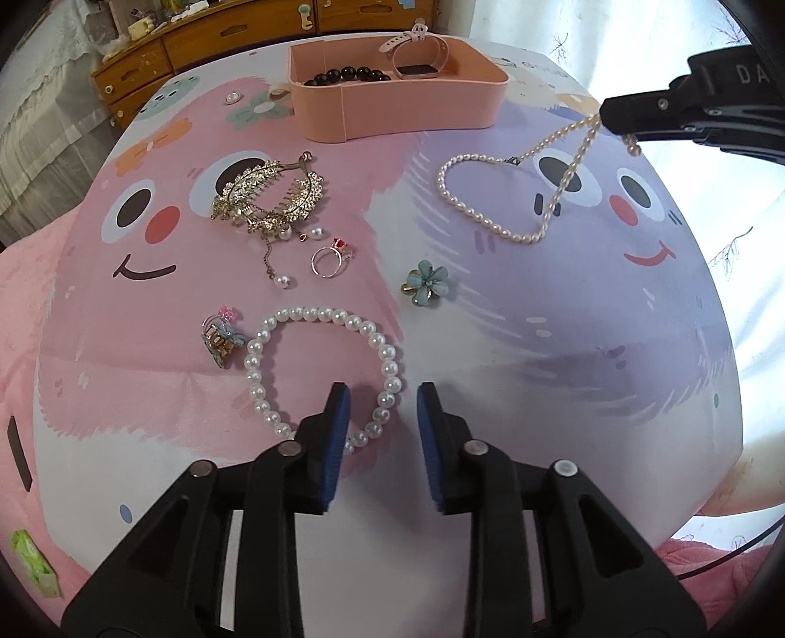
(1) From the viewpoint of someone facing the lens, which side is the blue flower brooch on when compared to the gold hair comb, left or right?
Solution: left
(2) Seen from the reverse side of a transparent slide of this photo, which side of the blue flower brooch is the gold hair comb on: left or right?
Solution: right
